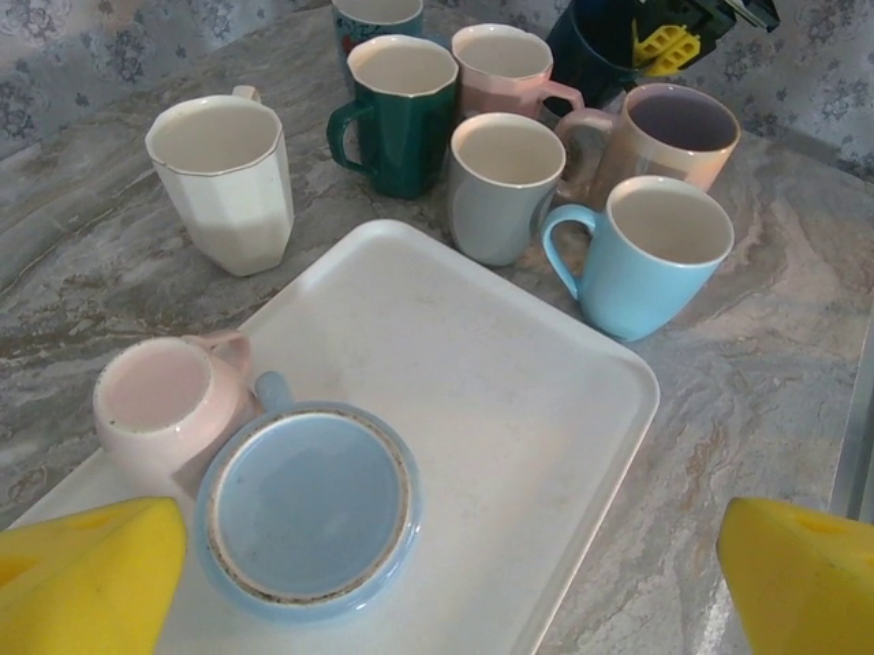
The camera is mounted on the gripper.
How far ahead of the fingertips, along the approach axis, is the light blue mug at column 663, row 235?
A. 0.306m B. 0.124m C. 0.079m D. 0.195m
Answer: A
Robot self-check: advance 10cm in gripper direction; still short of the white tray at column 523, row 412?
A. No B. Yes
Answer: B
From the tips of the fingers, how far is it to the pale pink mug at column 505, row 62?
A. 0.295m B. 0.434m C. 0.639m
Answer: B
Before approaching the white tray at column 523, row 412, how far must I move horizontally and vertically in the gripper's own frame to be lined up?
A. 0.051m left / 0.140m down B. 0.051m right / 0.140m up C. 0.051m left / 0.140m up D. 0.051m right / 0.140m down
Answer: D
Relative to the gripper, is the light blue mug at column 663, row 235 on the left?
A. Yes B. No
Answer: B
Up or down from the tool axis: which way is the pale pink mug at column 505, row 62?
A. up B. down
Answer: A
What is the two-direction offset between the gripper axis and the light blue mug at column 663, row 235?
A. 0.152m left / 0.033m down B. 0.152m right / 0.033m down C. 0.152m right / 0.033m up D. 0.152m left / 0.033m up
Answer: B
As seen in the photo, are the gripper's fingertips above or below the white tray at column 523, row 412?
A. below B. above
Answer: A
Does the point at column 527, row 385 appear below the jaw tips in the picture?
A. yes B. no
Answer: B
